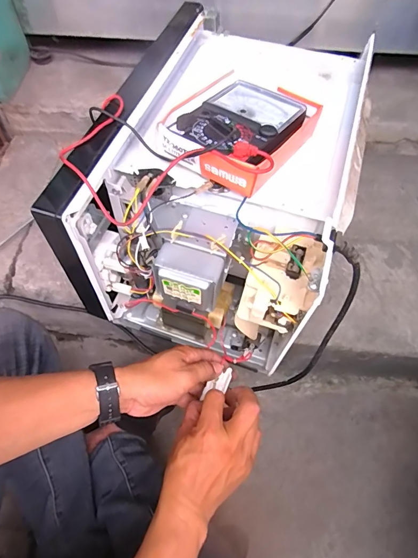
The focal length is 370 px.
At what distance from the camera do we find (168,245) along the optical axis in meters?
0.390

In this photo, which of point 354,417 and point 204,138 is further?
point 354,417

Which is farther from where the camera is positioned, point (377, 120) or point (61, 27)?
point (61, 27)

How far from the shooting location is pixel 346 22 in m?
0.739

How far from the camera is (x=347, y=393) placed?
0.746m

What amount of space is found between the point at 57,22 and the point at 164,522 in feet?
3.115

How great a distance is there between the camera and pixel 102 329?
717mm

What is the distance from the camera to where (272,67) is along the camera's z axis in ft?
1.771

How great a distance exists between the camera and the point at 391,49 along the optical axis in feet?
2.540

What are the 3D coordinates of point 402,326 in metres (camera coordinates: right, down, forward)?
(0.303, 0.074, 0.588)

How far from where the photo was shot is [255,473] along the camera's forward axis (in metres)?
0.648

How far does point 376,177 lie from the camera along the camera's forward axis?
2.429ft

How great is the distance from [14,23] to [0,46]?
0.070 m

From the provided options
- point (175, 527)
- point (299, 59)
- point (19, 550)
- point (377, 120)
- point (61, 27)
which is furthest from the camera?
point (61, 27)

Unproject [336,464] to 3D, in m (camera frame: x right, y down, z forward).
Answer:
(0.230, 0.338, 0.674)

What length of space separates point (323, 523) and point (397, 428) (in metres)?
0.227

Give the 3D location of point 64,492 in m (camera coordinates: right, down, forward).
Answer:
(-0.208, 0.307, 0.516)

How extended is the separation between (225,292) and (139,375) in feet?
0.546

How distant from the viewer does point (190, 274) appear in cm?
37.1

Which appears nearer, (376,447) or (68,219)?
(68,219)

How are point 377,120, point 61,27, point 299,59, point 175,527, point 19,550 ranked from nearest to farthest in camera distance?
point 175,527 → point 299,59 → point 19,550 → point 377,120 → point 61,27

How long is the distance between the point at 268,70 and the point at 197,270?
0.353 meters

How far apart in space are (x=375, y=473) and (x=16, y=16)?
113.9 cm
